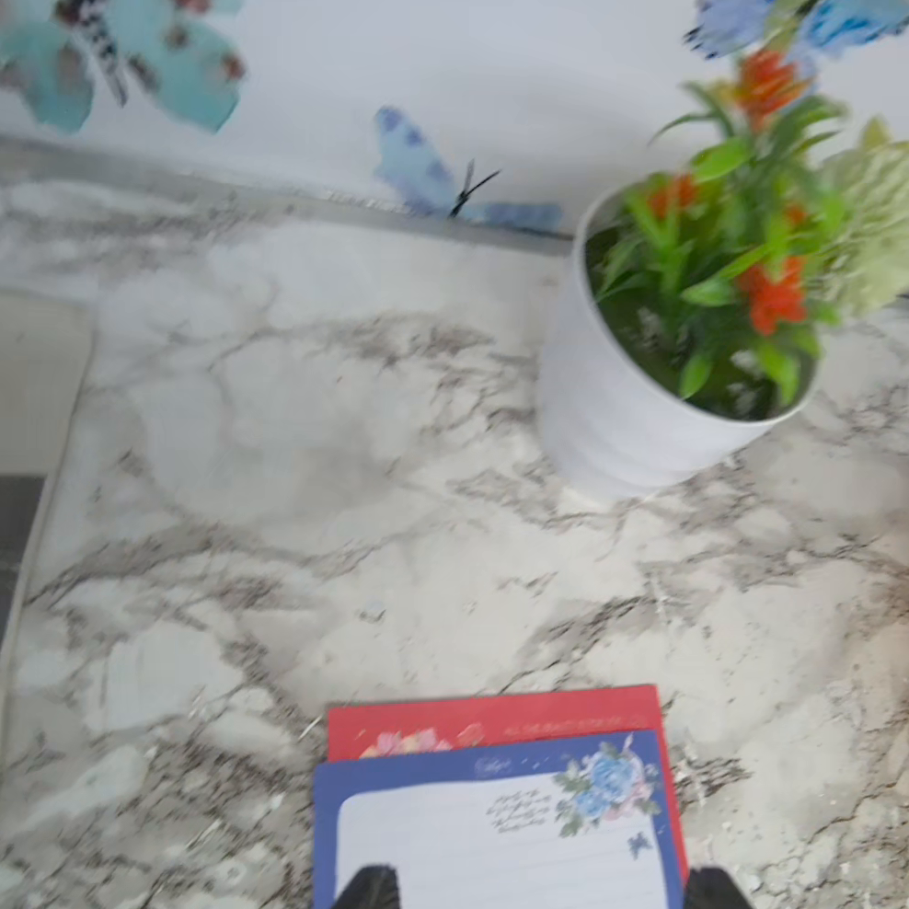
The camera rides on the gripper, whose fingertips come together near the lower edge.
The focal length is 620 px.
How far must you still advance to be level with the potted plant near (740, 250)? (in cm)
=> 17.5cm
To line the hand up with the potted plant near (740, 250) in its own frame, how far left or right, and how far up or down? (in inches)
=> Right 2.8in; up 2.9in
